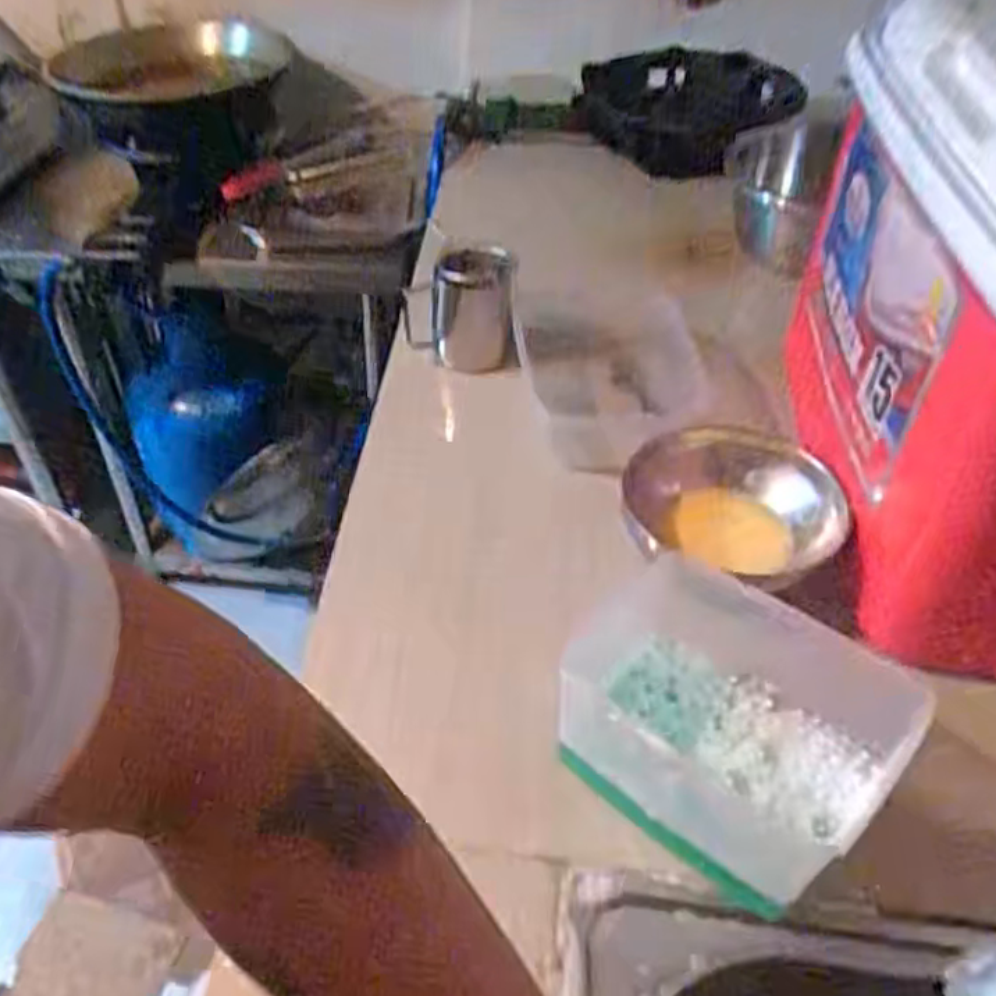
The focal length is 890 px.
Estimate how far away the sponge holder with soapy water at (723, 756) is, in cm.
51.7
